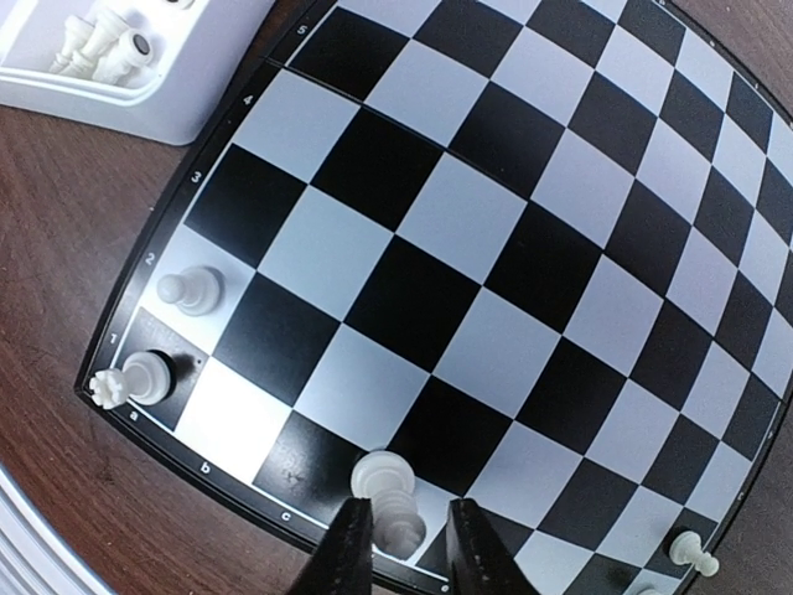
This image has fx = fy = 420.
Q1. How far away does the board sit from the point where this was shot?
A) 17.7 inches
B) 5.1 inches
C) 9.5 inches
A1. B

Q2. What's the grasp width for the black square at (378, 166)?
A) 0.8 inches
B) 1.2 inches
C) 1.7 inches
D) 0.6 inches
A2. B

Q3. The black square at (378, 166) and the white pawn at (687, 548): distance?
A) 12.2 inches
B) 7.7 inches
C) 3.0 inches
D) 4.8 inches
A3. B

